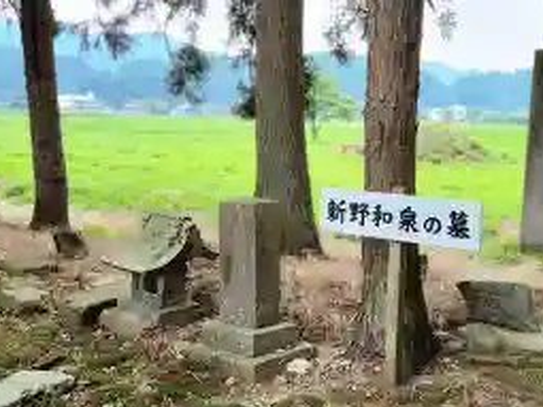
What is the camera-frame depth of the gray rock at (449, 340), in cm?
467.2
